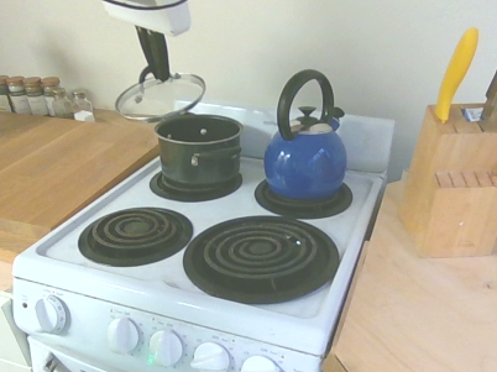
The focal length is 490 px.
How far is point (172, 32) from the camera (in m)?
0.725
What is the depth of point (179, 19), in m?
0.717
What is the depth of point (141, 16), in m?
0.759
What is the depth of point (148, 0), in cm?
72.5
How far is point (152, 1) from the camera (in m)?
0.720
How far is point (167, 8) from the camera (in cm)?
69.8
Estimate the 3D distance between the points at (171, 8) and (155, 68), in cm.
14.8
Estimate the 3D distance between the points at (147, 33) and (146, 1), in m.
0.063
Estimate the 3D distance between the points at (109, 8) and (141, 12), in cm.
10.1
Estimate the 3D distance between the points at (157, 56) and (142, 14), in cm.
7.3
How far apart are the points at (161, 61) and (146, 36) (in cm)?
4.5
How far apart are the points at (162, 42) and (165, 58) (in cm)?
2.9
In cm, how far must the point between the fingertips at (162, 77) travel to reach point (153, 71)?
1.9
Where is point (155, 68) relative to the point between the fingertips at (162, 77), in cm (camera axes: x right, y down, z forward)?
-0.9, -0.8, -2.1
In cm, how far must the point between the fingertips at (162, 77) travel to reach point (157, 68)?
2.8
